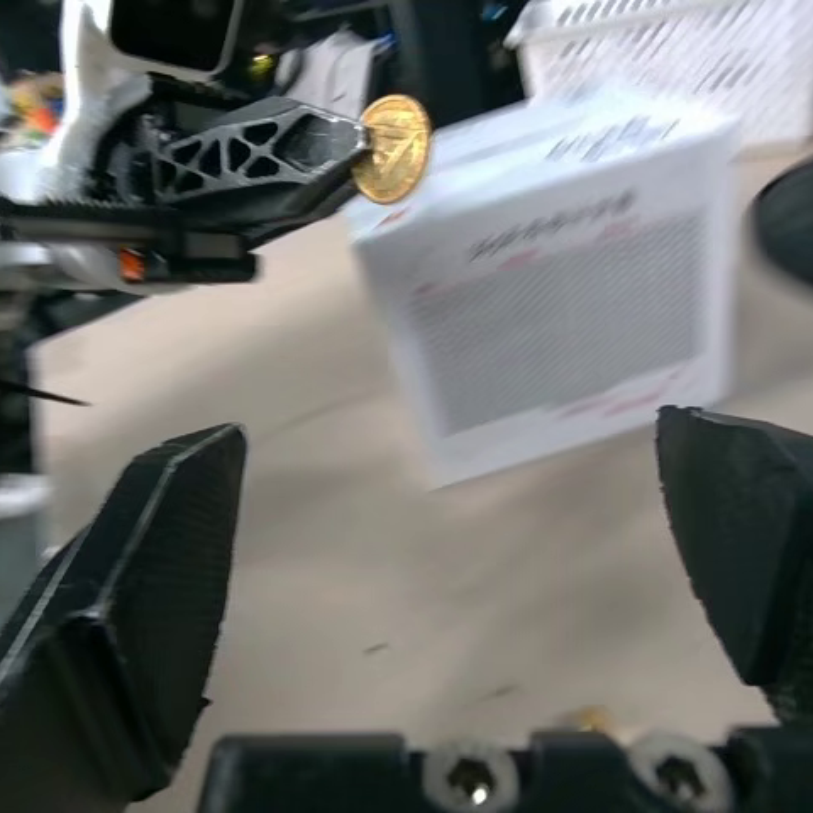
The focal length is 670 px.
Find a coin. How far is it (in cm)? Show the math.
Pixel: (395, 149)
Edge pixels: (385, 204), (402, 95)
Span in the image = √((402 − 385)² + (204 − 95)²) = 110 px
Actual span ≈ 2.6 cm
Distance from the camera = focal length × actual span ÷ span in the image = 670 × 2.6 ÷ 110 = 15.8 cm
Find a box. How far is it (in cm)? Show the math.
Pixel: (556, 287)
Edge pixels: (385, 326), (735, 218)
Span in the image = √((735 − 385)² + (326 − 218)²) = 366 px
Actual span ≈ 16.5 cm
Distance from the camera = focal length × actual span ÷ span in the image = 670 × 16.5 ÷ 366 = 30.2 cm
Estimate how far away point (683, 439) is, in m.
0.10
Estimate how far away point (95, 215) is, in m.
0.18
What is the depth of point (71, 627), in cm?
6.0
